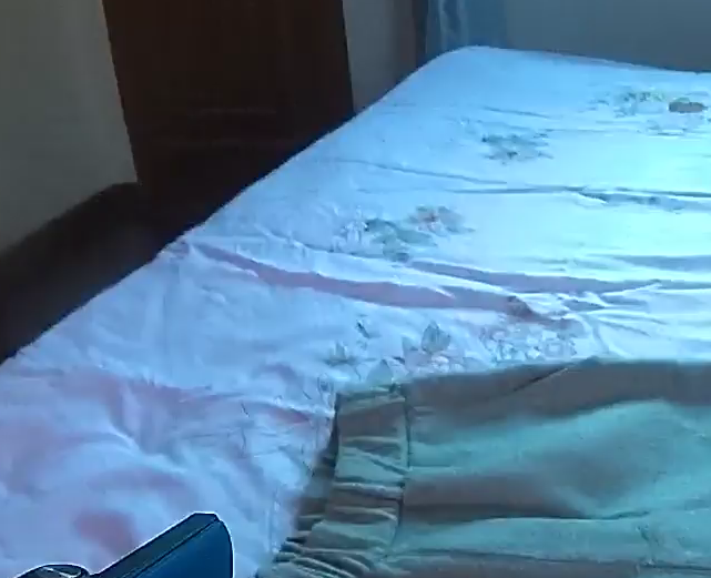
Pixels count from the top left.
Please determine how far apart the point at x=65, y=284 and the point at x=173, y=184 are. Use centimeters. 50.3 centimeters
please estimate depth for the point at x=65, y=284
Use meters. Roughly 2.121 meters from the viewpoint.
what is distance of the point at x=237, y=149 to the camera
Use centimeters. Maybe 230.3 centimeters.
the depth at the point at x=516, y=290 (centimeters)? 71.7 centimeters, roughly.
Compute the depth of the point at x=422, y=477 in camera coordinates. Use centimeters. I'd say 49.4 centimeters.
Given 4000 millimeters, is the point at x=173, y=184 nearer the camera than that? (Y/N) Y
